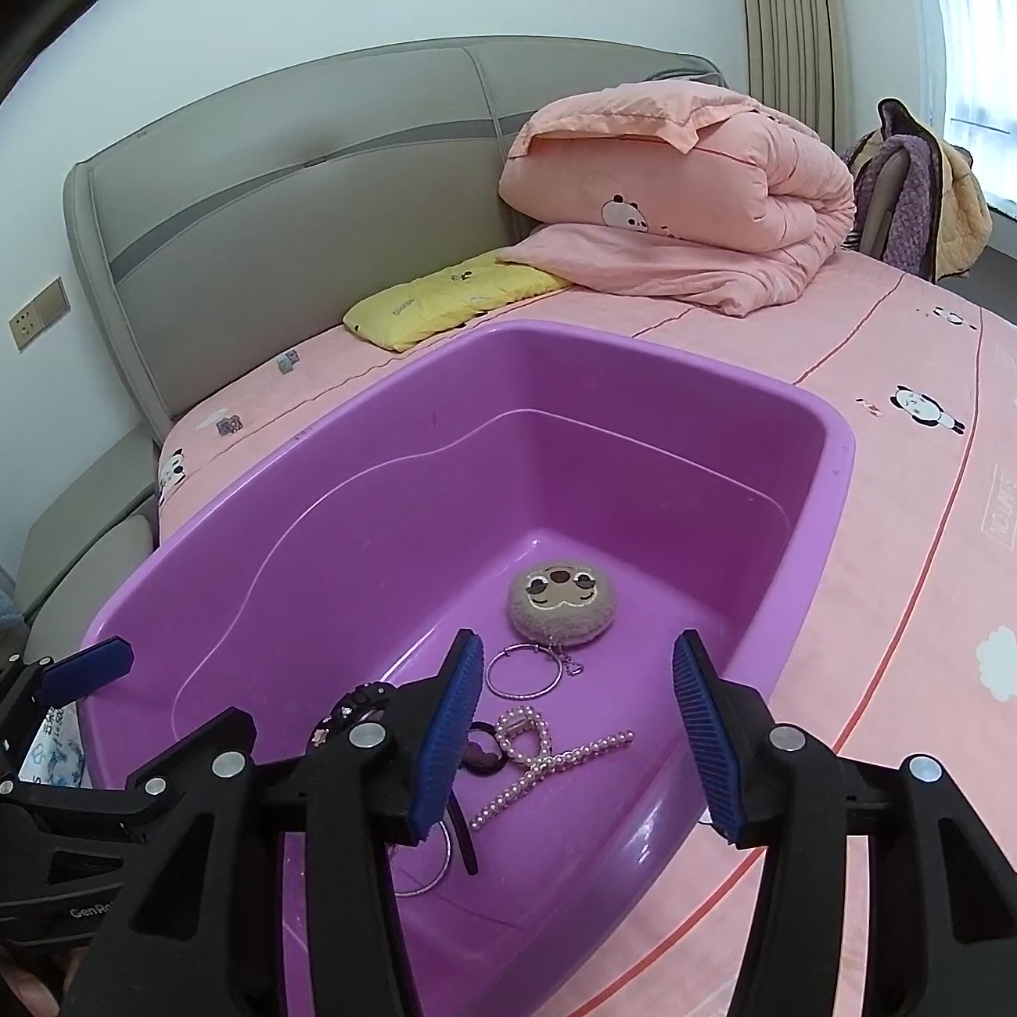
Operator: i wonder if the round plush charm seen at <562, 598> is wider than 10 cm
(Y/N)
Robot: N
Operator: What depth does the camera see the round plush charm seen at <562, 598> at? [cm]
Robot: 33 cm
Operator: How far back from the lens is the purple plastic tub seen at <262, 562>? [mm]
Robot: 232 mm
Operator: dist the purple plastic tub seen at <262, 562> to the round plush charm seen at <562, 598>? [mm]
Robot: 197 mm
